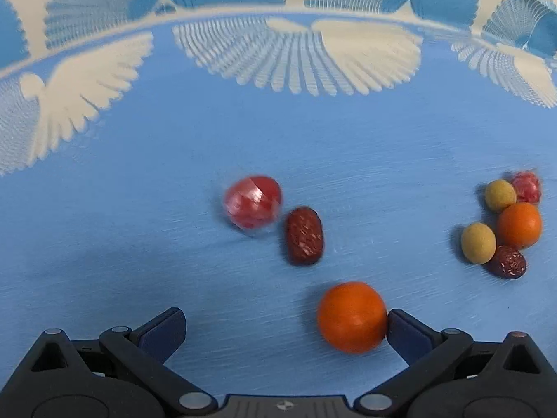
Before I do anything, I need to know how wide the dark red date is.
2 cm
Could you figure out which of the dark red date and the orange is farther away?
The dark red date
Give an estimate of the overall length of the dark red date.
3 cm
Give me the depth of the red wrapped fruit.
19 cm
